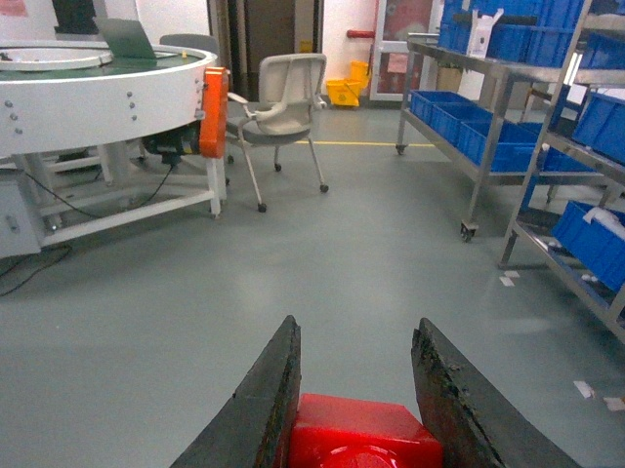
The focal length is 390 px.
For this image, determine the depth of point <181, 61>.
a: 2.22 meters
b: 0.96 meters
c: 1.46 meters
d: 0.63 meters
a

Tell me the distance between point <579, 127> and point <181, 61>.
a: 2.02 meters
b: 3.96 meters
a

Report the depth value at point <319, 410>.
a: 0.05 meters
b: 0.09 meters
b

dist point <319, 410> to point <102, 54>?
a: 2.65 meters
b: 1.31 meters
a

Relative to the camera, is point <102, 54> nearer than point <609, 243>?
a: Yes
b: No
b

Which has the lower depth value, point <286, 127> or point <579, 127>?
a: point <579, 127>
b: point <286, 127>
a

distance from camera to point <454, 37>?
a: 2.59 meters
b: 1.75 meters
a

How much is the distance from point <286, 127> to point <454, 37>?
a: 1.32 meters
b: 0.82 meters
a

